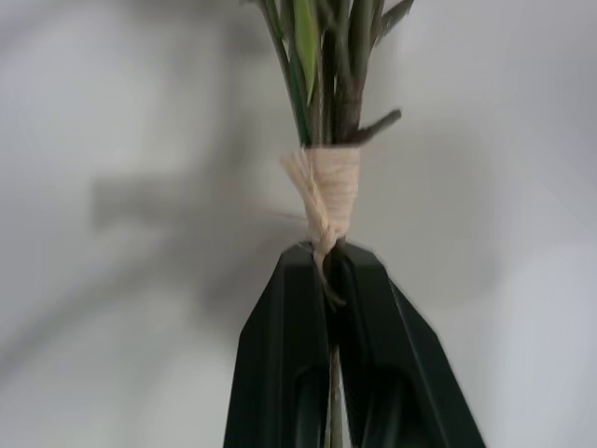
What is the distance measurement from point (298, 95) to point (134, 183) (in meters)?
0.057

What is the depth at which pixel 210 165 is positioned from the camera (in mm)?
111

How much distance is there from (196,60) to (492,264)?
0.110m

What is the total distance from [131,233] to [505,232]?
0.115 metres

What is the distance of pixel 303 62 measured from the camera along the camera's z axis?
0.283 ft

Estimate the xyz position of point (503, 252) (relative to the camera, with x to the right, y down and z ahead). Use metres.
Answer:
(0.064, 0.008, 0.114)

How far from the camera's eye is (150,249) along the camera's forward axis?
0.110 meters

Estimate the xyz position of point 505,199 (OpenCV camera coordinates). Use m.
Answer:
(0.064, -0.008, 0.114)

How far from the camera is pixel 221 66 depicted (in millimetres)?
109

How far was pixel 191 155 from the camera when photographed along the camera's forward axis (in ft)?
0.366

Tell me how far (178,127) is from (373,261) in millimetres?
73

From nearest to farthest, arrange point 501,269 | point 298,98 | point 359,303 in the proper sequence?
point 359,303, point 298,98, point 501,269

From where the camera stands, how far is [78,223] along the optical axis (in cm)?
10.9

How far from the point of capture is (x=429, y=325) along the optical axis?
0.223ft

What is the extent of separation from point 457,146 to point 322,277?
0.061m

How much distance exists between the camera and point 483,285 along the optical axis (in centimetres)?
11.3

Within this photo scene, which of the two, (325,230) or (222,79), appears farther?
(222,79)

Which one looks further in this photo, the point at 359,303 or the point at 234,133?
the point at 234,133

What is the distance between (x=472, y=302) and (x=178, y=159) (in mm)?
100

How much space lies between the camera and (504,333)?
113 mm

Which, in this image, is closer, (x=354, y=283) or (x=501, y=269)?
(x=354, y=283)

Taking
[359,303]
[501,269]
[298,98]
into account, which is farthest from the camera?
[501,269]

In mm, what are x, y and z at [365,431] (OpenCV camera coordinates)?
(12, 37, 66)
